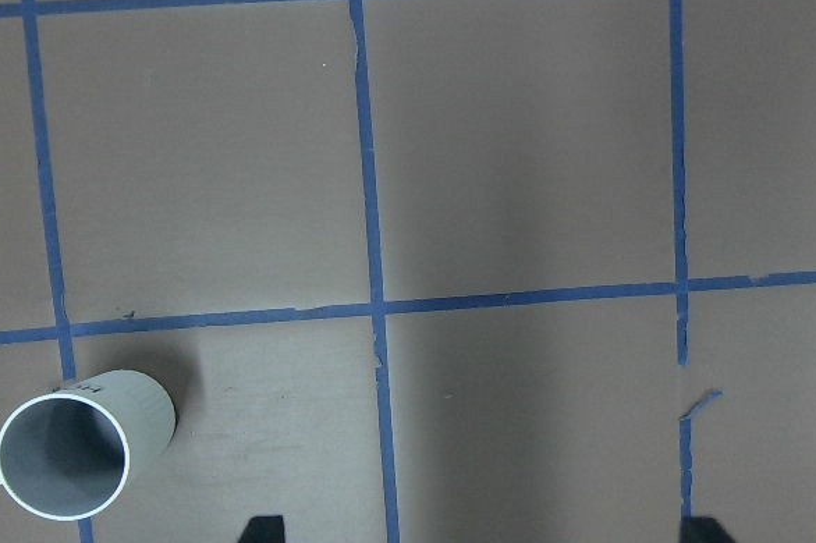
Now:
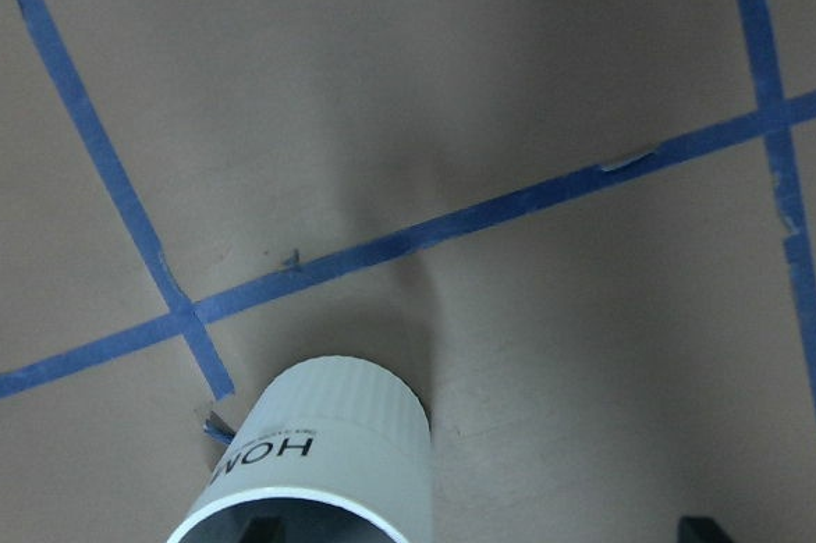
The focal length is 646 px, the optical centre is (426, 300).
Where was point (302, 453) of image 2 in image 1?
[94, 391]
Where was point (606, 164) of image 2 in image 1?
[294, 310]
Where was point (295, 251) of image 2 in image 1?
[133, 311]
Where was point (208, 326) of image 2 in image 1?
[73, 338]
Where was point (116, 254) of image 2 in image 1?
[38, 288]
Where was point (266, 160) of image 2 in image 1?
[132, 264]
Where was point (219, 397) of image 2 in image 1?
[65, 379]
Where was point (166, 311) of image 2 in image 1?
[54, 324]
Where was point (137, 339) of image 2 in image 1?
[32, 335]
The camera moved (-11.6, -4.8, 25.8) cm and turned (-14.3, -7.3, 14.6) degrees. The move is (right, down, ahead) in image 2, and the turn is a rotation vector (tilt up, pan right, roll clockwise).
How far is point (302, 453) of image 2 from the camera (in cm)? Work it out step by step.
In image 1: (94, 391)
Lens distortion: small
Corrected for the turn = (94, 391) rotated by (14.3, 7.3, -14.6) degrees = (207, 295)
Disparity in y = 295 - 453 = -158 px
Pixels from centre = 295 - 300 = -5 px
Depth = (focal length * move down - pixels from centre * move ahead) / disparity = (646 * (-4.8) - (-5) * 25.8) / (-158) = (-3100.8 - (-129)) / (-158) = -2971.8 / (-158) = 18.8 cm
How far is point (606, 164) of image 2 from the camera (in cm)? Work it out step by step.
In image 1: (294, 310)
Lens distortion: small
Corrected for the turn = (294, 310) rotated by (14.3, 7.3, -14.6) degrees = (362, 172)
Disparity in x = 362 - 606 = -244 px
Pixels from centre = 362 - 426 = -64 px
Depth = (focal length * move right - pixels from centre * move ahead) / disparity = (646 * (-11.6) - (-64) * 25.8) / (-244) = (-7493.6 - (-1651.2)) / (-244) = -5842.4 / (-244) = 23.9 cm
